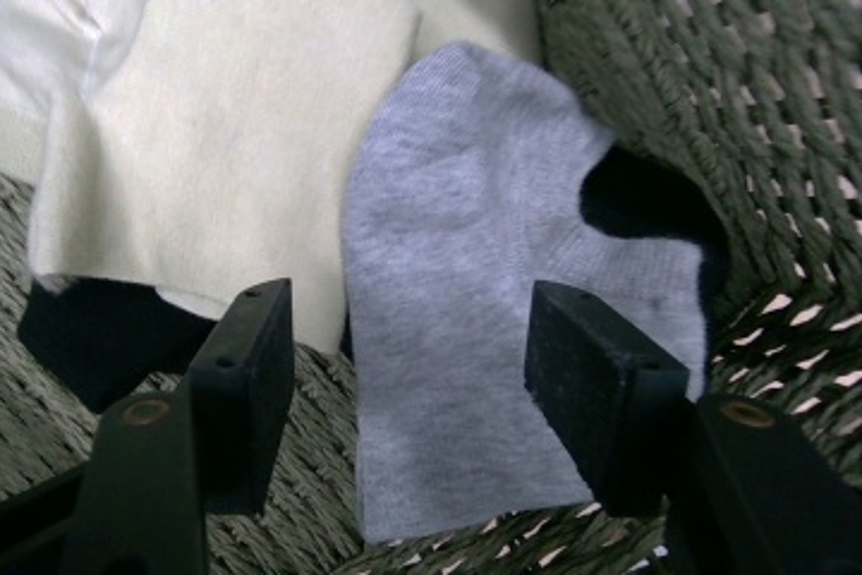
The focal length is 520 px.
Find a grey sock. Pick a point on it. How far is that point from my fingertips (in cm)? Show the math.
Where the fingertips would meet: at (406, 317), depth: about 11.2 cm
Grey sock: at (484, 144), depth: about 11.6 cm
Forward = object depth - fingertip depth = 11.6 - 11.2 = 0.4 cm
Right of the fingertips: about 1.8 cm
Down from the fingertips: about -3.8 cm
Straight-line distance = sqrt(forward^2 + right^2 + down^2) = sqrt(0.4^2 + 1.8^2 + (-3.8)^2) = 4.2 cm
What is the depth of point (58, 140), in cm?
11.2
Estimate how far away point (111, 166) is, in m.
0.118
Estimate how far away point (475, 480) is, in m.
0.120
